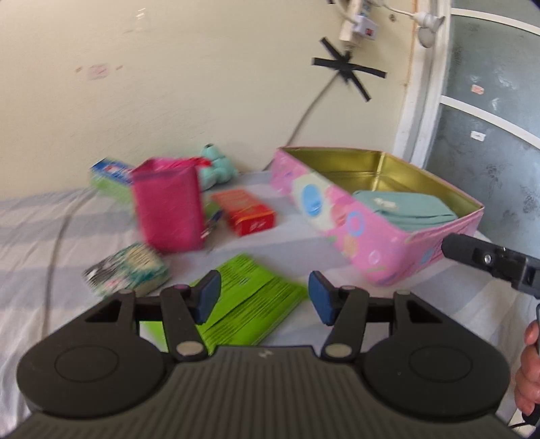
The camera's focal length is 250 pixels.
The spot at pixel (97, 40) — depth? No need to be exact. -> 269 mm.
Estimate the camera's range to the spot at pixel (301, 249). No need to be exact. -> 301 mm.
From where this photo was taken, how far away is the spot at pixel (256, 245)? No need to be exact. -> 297 mm.
Let me know the depth of the spot at pixel (147, 122). No need to be exact. -> 389 mm.
Next, the distance between the spot at pixel (395, 359) and the spot at pixel (147, 122). No need to be exact. -> 461 mm.
Distance to the spot at pixel (259, 234) exceeds distance to the spot at pixel (395, 359) by how much? No need to be exact. -> 266 mm.
From the spot at pixel (259, 234), how far is the spot at pixel (256, 245)? No need to be exact. -> 25 mm.
